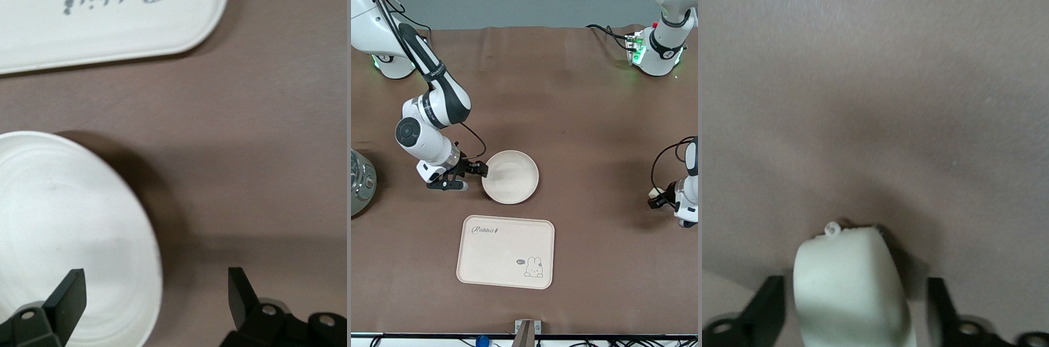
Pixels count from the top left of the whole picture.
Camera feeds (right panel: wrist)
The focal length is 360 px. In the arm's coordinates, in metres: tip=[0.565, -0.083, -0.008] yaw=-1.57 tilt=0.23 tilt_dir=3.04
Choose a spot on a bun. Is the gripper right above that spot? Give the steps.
Bun: at (851, 316)
Going straight down, the gripper lands at: (855, 305)
Offset right in the picture: about 0.003 m
Offset up in the picture: about 0.028 m, ignoring height (the point only appears below the landing spot because of the viewpoint)
Picture right, in the arm's axes = (cos(yaw), sin(yaw)) = (cos(-1.57), sin(-1.57)) = (0.001, -1.000)
Picture up, in the arm's axes = (-sin(yaw), cos(yaw)) = (1.000, 0.001)
Move = offset right * picture right + offset up * picture up = 0.003 * (0.001, -1.000) + 0.028 * (1.000, 0.001) = (0.028, -0.003) m
New position = tip + move = (0.565, -0.083) + (0.028, -0.003) = (0.593, -0.086) m
Distance to move = sqrt(0.028^2 + (-0.003)^2) = 0.028 m
Lined up (within 0.02 m)? 0.028 >= 0.02, so no
